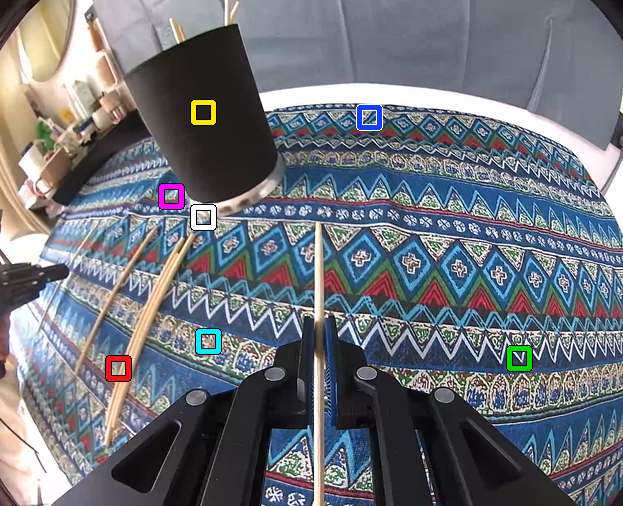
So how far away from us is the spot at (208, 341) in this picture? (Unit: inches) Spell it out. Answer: Six inches.
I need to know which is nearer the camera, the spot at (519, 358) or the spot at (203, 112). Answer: The spot at (519, 358).
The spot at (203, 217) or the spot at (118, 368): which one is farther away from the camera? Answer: The spot at (203, 217).
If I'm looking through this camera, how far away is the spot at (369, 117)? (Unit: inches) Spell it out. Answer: Twelve inches.
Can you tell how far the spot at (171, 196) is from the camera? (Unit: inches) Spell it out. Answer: Eleven inches.
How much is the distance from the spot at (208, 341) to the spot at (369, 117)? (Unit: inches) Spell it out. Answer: Thirteen inches.
